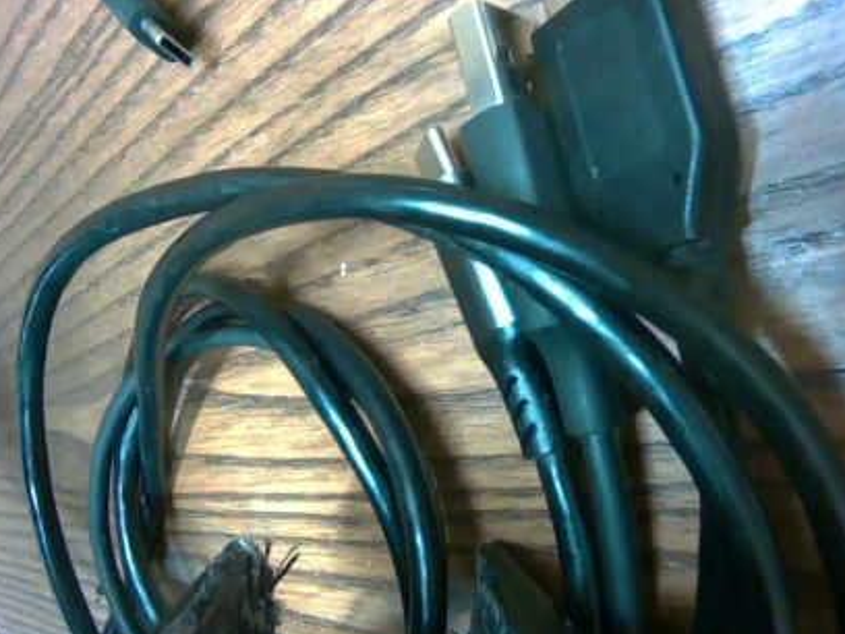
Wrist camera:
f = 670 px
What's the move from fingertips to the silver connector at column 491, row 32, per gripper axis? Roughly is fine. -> Shift 1in to the right, 3in up and 1in forward.
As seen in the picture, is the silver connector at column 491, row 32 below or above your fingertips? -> In the picture, the silver connector at column 491, row 32 is above the fingertips.
